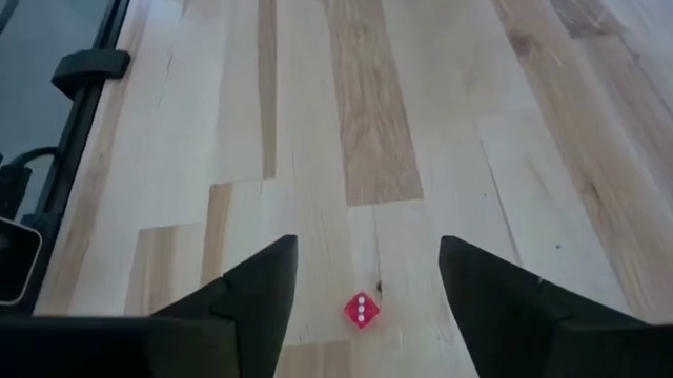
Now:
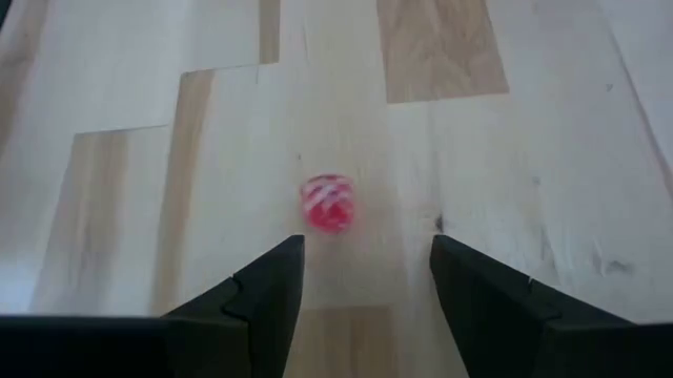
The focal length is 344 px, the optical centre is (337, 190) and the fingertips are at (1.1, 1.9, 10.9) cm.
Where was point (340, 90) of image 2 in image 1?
[316, 198]
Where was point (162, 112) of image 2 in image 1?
[197, 213]
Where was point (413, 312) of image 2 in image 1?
[364, 345]
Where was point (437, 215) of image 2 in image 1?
[378, 281]
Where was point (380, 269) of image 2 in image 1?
[342, 316]
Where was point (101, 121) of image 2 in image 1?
[156, 218]
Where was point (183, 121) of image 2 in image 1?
[213, 220]
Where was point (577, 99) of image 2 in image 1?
[466, 203]
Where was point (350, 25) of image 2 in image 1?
[322, 151]
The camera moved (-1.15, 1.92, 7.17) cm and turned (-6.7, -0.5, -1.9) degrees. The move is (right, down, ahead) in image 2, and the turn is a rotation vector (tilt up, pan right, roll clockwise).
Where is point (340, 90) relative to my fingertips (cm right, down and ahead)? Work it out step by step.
In image 1: (316, 198)
Lens distortion: small
Without the rotation = (316, 198) rotated by (6.7, 0.5, 1.9) degrees = (319, 157)
Disparity in y = 157 - 90 = 67 px
Pixels from centre = 157 - 190 = -33 px
Depth = (focal length * move down - pixels from centre * move ahead) / disparity = (344 * 1.92 - (-33) * 7.17) / 67 = (660.48 - (-236.61)) / 67 = 897.09 / 67 = 13.4 cm
Right of the camera = (x - centre x) * depth / focal length = (340 - 337) * 13.4 / 344 = 0.1 cm
Down from the camera = (y - centre y) * depth / focal length = (90 - 190) * 13.4 / 344 = -3.9 cm
From the fingertips = (right, down, depth) - fingertips = (0.1, -3.9, 13.4) - (1.1, 1.9, 10.9) = (-1.0, -5.8, 2.5) cm
Between the fingers? no
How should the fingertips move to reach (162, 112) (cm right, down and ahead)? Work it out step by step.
In image 1: (197, 213)
Lens distortion: small
Without the rotation = (197, 213) rotated by (6.7, 0.5, 1.9) degrees = (200, 168)
Disparity in y = 168 - 112 = 56 px
Pixels from centre = 168 - 190 = -22 px
Depth = (focal length * move down - pixels from centre * move ahead) / disparity = (344 * 1.92 - (-22) * 7.17) / 56 = (660.48 - (-157.74)) / 56 = 818.22 / 56 = 14.6 cm
Right of the camera = (x - centre x) * depth / focal length = (162 - 337) * 14.6 / 344 = -7.4 cm
Down from the camera = (y - centre y) * depth / focal length = (112 - 190) * 14.6 / 344 = -3.3 cm
From the fingertips = (right, down, depth) - fingertips = (-7.4, -3.3, 14.6) - (1.1, 1.9, 10.9) = (-8.5, -5.2, 3.7) cm
Between the fingers? no
